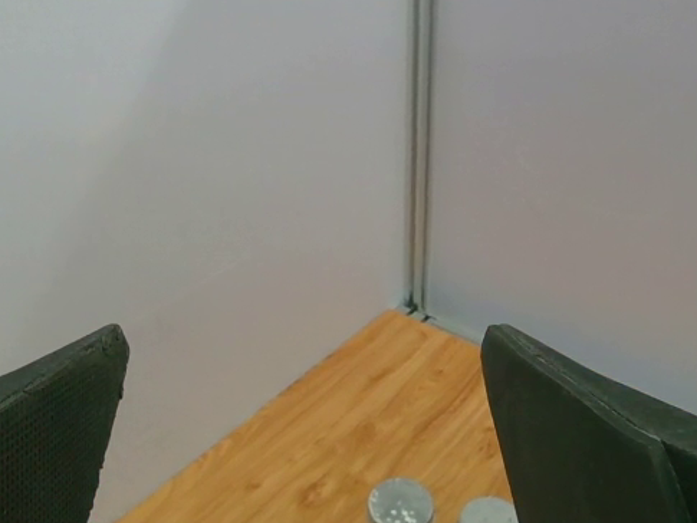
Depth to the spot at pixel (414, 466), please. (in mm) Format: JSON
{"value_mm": 772}

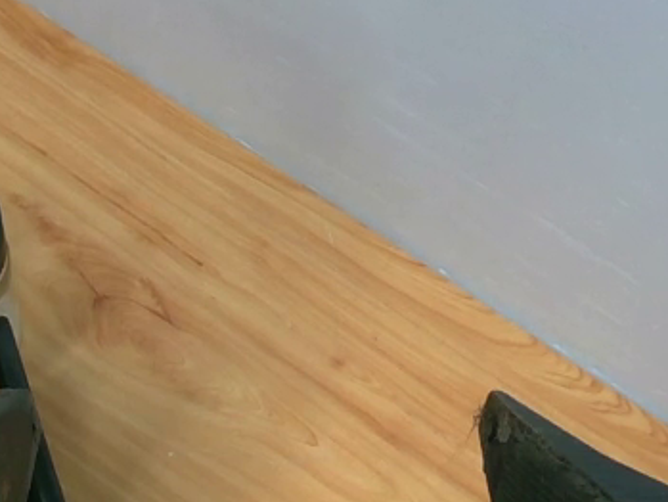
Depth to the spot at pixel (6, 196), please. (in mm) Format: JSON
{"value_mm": 492}

